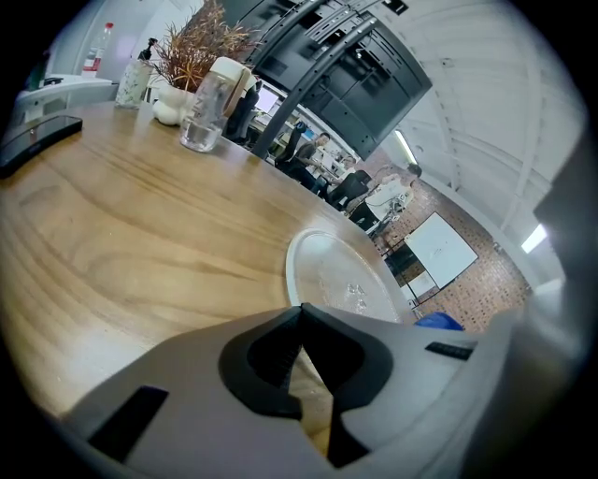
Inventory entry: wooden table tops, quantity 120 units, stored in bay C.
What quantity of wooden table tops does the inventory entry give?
120 units
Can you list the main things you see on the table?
A phone, a clear bottle, a vase with a dried plant, a round white disc and a dispenser bottle.
What's the range from the camera to the spot at (209, 262)? Reply in plain English.
I'd estimate 102 mm.
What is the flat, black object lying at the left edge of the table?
It looks like a smartphone.
What is the depth value of the plate at (348, 280)? Reply in plain English.
Looks like 211 mm.
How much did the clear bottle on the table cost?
I can't tell its price from the photo.
